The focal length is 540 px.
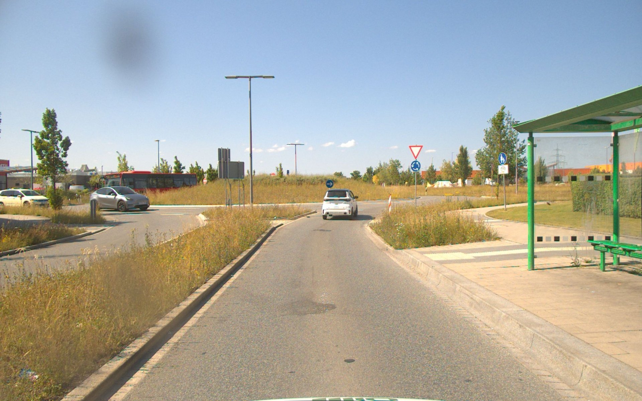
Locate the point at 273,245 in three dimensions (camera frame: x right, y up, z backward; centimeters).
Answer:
(-158, -137, -1601)

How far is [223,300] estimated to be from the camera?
793 centimetres

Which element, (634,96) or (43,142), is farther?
(43,142)

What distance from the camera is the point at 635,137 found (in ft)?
29.5

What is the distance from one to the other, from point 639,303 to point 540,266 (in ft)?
10.9

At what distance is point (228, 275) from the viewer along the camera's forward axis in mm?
10121

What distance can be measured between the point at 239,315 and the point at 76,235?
1603cm

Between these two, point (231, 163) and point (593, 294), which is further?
point (231, 163)

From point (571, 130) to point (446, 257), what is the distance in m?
3.69

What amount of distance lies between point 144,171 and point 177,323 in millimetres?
54308

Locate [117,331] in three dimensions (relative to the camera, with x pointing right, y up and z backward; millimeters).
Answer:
(-2110, -1293, -5461)

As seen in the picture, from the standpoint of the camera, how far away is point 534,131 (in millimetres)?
9353

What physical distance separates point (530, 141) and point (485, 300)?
3.36 meters

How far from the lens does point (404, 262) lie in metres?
12.6

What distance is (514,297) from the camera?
7.13 meters

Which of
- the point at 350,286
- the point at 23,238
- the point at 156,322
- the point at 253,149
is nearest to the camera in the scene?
the point at 156,322

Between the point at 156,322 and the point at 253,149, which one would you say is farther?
the point at 253,149

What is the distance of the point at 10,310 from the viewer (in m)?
6.16

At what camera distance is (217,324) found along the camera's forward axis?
6.64 m

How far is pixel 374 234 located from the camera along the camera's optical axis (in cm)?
1929

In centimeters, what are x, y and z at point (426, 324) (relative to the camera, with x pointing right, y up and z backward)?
(121, -146, -650)

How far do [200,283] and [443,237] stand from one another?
8175 millimetres

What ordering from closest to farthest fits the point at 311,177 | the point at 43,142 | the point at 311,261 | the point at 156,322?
the point at 156,322, the point at 311,261, the point at 43,142, the point at 311,177
